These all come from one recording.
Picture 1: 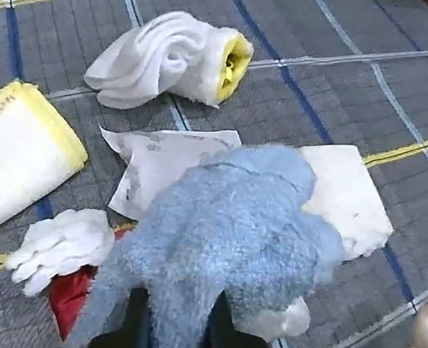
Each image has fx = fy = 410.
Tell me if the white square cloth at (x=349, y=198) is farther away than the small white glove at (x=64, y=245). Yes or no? yes
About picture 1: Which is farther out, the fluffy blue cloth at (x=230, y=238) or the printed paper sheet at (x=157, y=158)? the printed paper sheet
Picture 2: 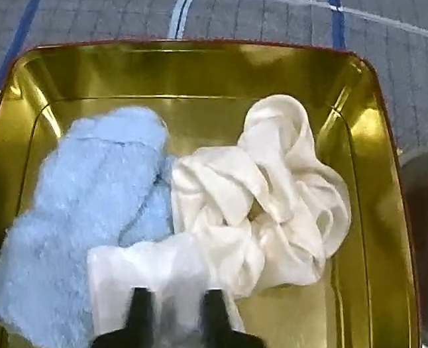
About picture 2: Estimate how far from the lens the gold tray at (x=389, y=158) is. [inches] 6.5 inches
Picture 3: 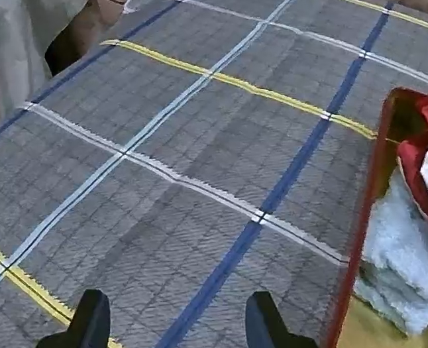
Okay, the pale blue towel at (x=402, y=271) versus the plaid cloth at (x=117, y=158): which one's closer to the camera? the pale blue towel
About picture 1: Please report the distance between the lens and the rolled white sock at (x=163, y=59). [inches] 8.7 inches
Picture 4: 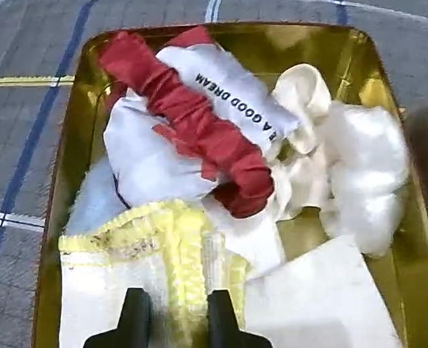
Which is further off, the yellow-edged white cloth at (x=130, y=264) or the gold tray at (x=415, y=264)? the gold tray
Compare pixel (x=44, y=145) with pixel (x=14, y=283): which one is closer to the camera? pixel (x=14, y=283)
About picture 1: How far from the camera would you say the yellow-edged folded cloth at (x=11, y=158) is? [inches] 8.3 inches
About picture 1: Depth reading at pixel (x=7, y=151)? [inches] 8.3 inches
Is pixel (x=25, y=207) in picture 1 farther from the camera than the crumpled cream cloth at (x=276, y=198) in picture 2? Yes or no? yes
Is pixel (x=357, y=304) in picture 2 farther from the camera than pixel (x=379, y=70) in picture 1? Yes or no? no
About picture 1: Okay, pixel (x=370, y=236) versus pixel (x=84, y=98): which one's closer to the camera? pixel (x=370, y=236)
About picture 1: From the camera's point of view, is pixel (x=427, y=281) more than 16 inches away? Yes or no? no
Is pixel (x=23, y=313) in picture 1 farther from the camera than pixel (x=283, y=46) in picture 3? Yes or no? no
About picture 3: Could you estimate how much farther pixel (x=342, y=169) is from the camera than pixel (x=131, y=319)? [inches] 2.7 inches
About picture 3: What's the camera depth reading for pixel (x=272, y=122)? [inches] 11.6 inches
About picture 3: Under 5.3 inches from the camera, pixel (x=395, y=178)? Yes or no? no
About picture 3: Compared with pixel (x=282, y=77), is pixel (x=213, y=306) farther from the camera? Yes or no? no
